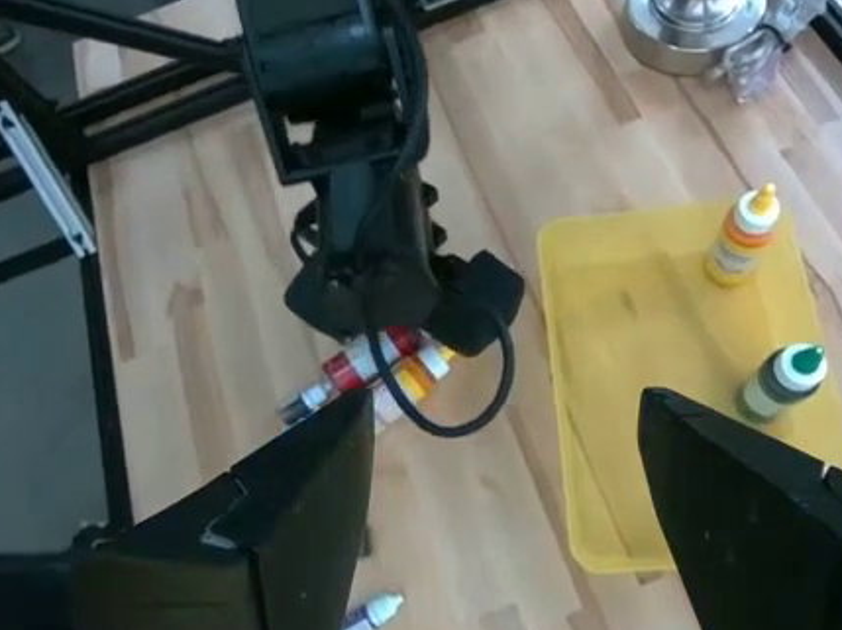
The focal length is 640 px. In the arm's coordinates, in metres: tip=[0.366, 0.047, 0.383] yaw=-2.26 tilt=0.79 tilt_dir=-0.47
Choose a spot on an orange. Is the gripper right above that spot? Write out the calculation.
Orange: at (422, 364)
Spot straight below the gripper: (589, 545)
Error right in the image ≈ -0.119 m
Error up in the image ≈ 0.135 m
Image right, in the arm's axes = (cos(yaw), sin(yaw)) = (cos(-2.26), sin(-2.26)) = (-0.636, -0.772)
Image up, in the arm's axes = (-sin(yaw), cos(yaw)) = (0.772, -0.636)
Move = error right * image right + error up * image up = -0.119 * (-0.636, -0.772) + 0.135 * (0.772, -0.636) = (0.180, 0.006) m
New position = tip + move = (0.366, 0.047) + (0.180, 0.006) = (0.546, 0.053) m
Distance to move = sqrt(0.180^2 + 0.006^2) = 0.180 m
Lined up (within 0.02 m)? 0.180 >= 0.02, so no
